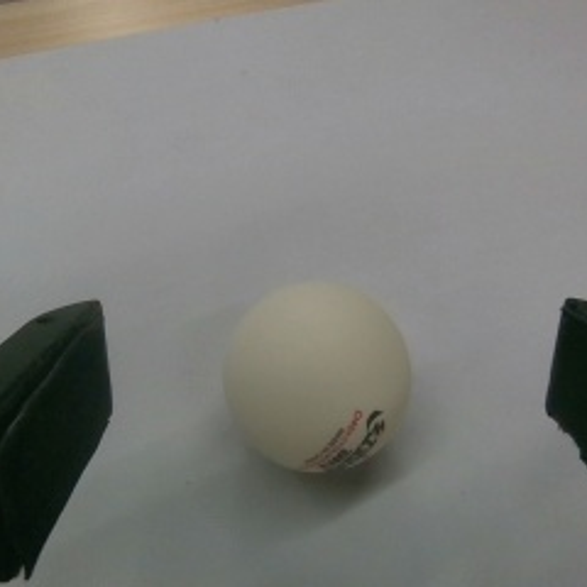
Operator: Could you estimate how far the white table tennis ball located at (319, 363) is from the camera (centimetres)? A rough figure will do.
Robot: roughly 10 centimetres
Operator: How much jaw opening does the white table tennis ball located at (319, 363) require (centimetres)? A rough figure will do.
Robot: roughly 4 centimetres
